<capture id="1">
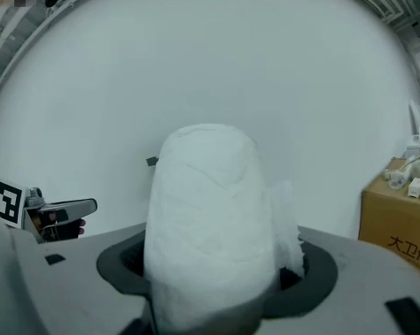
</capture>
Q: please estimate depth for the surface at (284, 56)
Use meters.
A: 0.407 metres
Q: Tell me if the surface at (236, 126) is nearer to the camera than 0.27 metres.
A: no
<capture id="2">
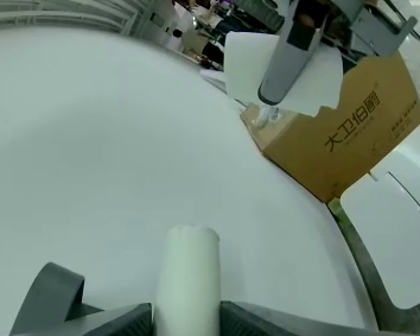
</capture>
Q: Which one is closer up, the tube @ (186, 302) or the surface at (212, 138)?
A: the tube @ (186, 302)
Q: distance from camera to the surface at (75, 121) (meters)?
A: 0.280 metres
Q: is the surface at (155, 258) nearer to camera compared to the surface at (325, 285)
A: yes
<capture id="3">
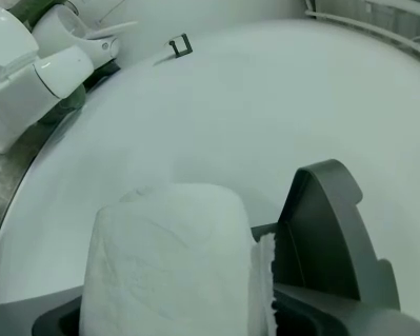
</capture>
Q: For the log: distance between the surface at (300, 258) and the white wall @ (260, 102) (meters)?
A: 0.282 metres
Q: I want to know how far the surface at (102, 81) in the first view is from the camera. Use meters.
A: 0.383 metres
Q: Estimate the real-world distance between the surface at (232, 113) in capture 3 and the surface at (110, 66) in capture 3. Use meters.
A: 1.667 metres
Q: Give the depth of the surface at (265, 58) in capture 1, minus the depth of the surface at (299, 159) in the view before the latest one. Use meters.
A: -0.478 metres
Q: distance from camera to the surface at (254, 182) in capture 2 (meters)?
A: 0.549 metres
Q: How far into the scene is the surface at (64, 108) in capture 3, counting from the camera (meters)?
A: 0.730 metres
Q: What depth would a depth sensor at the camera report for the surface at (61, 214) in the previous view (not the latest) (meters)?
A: 0.147 metres
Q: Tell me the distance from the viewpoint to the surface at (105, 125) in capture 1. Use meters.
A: 0.402 metres
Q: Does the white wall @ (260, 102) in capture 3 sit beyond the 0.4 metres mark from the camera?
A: no
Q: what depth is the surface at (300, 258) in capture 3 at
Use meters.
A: 0.129 metres
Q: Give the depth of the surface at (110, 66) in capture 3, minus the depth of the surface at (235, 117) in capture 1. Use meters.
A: 0.869 metres
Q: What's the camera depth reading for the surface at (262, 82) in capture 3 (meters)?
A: 0.374 metres
